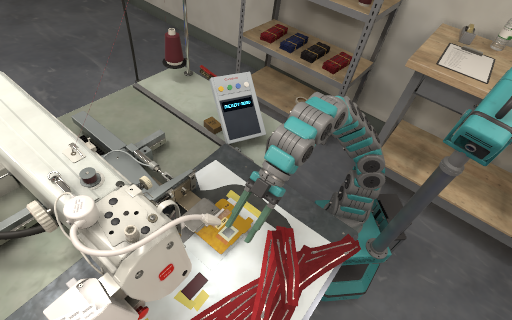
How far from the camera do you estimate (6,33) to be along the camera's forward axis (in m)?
2.78

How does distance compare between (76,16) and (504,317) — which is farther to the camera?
(76,16)

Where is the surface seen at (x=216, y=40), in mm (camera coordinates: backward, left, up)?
(-2982, 398, 1203)

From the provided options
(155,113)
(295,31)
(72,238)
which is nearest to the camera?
(72,238)

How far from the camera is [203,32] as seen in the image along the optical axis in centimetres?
303.6

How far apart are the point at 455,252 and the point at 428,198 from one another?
3.711 ft

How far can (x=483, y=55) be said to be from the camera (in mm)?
1490

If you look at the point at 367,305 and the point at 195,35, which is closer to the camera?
the point at 367,305

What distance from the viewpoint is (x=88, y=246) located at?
0.48m

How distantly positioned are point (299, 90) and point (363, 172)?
162.9 cm

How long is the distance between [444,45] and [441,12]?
0.37m

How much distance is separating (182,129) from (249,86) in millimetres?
276

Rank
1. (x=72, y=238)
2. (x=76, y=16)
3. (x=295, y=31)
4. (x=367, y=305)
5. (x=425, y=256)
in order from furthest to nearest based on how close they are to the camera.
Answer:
(x=76, y=16), (x=295, y=31), (x=425, y=256), (x=367, y=305), (x=72, y=238)

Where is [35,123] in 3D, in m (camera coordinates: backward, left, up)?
(-0.636, 0.474, 0.078)

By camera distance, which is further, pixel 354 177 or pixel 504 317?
pixel 504 317

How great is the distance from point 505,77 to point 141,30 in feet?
10.65

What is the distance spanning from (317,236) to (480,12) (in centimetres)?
170.0

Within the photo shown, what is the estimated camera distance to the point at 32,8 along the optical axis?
3171 mm

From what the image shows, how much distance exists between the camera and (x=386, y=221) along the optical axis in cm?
125.5

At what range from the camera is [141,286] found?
492 mm

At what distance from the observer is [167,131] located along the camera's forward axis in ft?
3.32

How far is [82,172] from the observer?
53.7 cm

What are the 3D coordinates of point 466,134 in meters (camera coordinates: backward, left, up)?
(-0.681, -0.484, 0.059)
